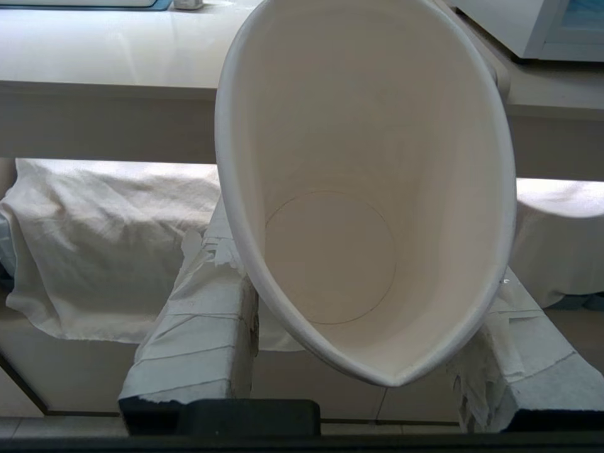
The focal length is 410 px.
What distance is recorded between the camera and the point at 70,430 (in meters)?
1.03

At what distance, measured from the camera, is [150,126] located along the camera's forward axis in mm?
490

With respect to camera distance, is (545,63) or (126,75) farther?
(545,63)

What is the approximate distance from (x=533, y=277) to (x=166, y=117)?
71.3cm

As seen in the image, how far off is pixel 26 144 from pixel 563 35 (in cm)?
68.8

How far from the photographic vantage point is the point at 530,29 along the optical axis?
1.628 feet

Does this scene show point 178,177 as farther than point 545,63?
Yes

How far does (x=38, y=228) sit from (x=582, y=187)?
3.369 feet

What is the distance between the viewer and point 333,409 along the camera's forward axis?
39.64 inches

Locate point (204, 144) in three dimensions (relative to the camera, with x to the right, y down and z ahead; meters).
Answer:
(-0.121, -0.101, 0.506)

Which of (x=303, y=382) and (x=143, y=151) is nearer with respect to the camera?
(x=143, y=151)

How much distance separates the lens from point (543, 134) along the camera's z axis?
1.591 feet

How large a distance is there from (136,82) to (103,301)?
1.700 feet

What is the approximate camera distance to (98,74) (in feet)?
1.54

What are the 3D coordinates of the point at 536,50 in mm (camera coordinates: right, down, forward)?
(297, -224, 511)

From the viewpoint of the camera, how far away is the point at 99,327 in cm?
80.0

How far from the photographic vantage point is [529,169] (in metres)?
0.52

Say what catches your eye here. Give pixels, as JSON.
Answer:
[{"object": "cup", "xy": [364, 189]}]
